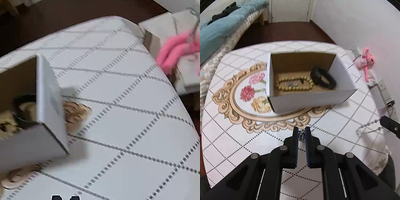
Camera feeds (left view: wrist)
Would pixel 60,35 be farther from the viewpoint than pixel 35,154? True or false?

true

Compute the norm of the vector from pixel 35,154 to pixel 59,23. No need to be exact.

1.43 m

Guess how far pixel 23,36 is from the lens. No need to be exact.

1.48 m

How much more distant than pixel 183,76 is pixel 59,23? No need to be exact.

0.87 m

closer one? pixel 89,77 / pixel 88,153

pixel 88,153

